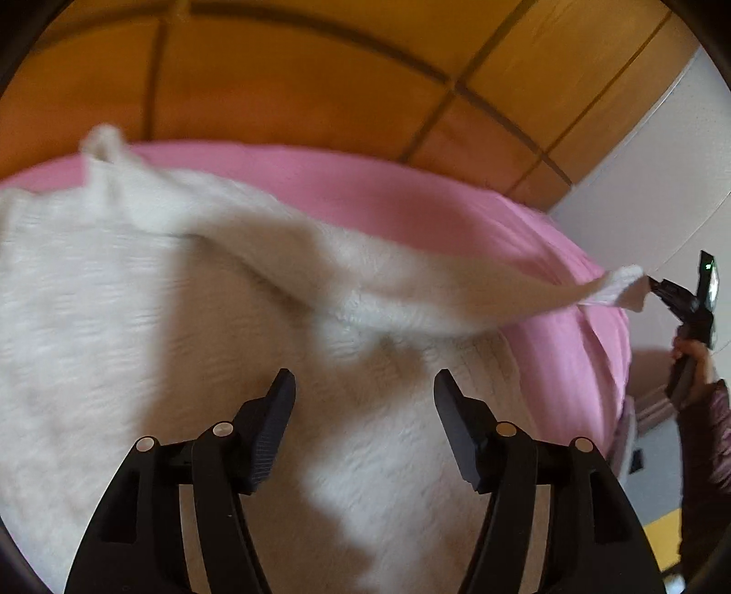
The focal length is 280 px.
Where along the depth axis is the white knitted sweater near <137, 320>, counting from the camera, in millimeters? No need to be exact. About 115 mm.
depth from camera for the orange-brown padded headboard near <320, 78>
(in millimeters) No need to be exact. Close to 237 mm.
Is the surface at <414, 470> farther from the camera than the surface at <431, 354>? No
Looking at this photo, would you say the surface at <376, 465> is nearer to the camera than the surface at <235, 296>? Yes
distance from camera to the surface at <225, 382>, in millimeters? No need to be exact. That's 116 mm.
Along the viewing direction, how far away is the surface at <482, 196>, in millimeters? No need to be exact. I'd estimate 493 mm.
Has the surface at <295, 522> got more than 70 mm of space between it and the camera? Yes
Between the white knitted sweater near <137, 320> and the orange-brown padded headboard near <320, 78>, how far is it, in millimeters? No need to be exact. About 293 mm, straight-line.
